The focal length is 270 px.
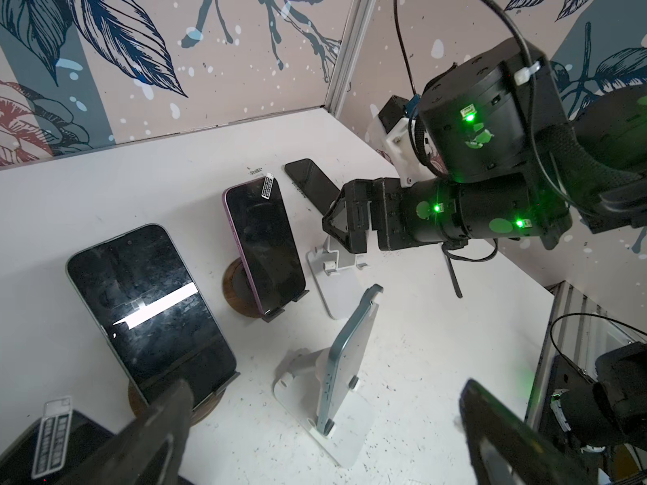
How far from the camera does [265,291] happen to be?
1.048 feet

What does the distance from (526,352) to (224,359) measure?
1.551ft

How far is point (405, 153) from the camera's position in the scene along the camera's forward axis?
11.16 inches

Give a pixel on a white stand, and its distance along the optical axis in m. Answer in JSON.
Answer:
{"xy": [341, 437], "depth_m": 0.298}

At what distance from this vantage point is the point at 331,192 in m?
0.541

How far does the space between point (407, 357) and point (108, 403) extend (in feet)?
1.121

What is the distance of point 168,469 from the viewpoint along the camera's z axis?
0.083 meters

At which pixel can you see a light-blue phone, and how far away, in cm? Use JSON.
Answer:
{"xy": [347, 348], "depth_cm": 18.5}

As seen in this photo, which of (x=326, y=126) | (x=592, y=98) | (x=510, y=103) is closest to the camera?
(x=510, y=103)

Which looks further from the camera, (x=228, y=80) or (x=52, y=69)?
(x=228, y=80)

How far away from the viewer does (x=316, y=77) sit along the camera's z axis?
73.1cm

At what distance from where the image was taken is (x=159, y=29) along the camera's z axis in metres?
0.436

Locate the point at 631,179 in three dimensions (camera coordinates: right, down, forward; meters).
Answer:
(0.166, -0.032, 0.145)

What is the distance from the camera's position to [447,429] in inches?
13.36

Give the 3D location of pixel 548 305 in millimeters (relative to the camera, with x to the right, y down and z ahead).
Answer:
(444, 115, 538)

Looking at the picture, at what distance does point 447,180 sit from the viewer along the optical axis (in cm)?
23.1

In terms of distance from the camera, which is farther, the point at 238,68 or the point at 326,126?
the point at 326,126

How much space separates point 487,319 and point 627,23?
1.546 ft

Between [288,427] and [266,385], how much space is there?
46 millimetres
